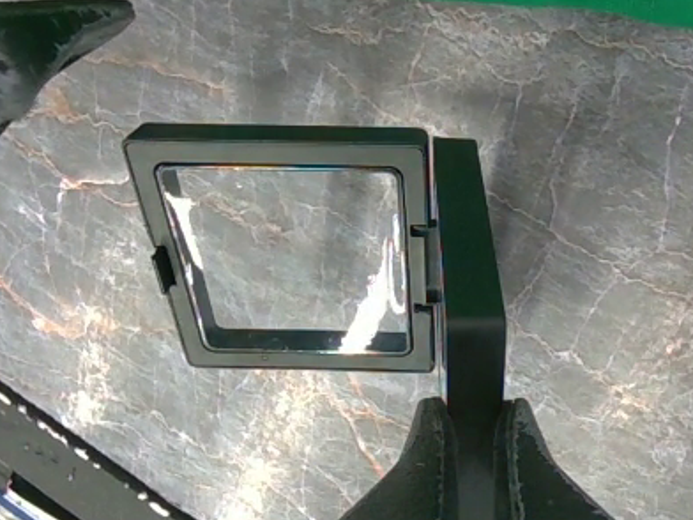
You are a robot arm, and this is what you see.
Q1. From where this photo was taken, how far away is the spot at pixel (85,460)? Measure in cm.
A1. 34.3

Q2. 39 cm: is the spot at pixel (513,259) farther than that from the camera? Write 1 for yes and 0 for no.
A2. 0

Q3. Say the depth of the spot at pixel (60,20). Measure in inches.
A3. 7.2

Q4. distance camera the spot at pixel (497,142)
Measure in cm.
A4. 20.6

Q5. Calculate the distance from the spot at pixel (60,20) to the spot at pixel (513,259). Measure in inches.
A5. 4.8

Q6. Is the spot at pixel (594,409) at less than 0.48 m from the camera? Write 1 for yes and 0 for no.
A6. 1

